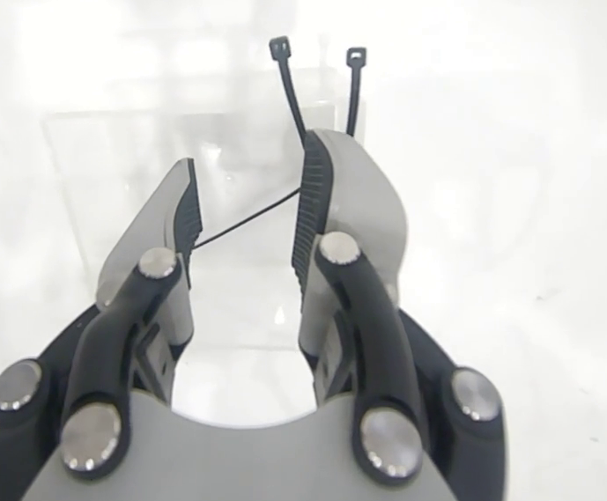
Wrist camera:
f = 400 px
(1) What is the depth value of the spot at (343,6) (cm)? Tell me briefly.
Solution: The camera is separated from the spot at (343,6) by 12.1 cm.
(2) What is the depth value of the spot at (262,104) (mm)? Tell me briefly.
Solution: Seen from the camera, the spot at (262,104) lies at a depth of 140 mm.
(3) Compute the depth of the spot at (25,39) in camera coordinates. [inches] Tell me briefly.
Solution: The estimated depth of the spot at (25,39) from the camera is 4.7 in.
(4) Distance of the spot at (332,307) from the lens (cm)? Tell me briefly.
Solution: From the viewpoint of this photo, the spot at (332,307) is 8.8 cm away.
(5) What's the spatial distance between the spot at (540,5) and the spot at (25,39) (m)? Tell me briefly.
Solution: The spot at (540,5) and the spot at (25,39) are 0.180 m apart.
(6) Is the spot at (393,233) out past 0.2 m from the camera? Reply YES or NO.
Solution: NO
